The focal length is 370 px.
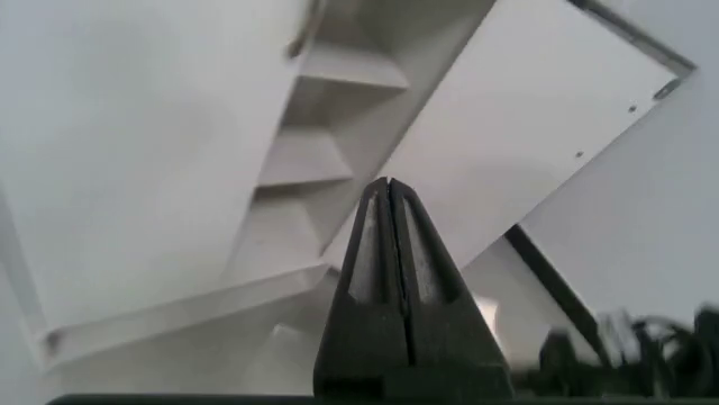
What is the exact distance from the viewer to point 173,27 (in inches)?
9.91

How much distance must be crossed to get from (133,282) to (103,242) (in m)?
0.088

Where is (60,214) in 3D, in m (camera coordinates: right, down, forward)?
(-0.241, 0.006, 0.293)

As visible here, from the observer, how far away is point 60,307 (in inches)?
14.33

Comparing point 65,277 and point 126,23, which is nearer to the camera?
point 126,23

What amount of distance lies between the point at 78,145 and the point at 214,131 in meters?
0.103

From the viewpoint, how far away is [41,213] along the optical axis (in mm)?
282

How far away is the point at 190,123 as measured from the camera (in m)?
0.311

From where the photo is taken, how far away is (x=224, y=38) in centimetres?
27.9

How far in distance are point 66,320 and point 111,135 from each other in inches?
9.41

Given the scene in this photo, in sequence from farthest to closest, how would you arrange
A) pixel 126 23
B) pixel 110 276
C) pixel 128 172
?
1. pixel 110 276
2. pixel 128 172
3. pixel 126 23

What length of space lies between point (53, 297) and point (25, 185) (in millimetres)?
147

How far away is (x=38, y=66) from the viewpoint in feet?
0.723

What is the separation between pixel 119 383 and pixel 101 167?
393 millimetres

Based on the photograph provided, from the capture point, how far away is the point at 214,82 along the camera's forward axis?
0.300 metres

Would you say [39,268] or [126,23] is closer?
[126,23]

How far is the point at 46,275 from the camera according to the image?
0.326 m

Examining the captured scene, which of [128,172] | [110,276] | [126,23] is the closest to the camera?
[126,23]

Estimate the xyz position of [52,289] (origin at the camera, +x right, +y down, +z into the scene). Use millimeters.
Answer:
(-289, 78, 341)

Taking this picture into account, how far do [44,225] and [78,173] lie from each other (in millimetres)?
56

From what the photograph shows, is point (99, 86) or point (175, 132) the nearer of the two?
point (99, 86)

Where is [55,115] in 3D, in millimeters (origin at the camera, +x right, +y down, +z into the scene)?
(-204, -62, 244)

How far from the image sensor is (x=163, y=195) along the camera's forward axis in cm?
34.6
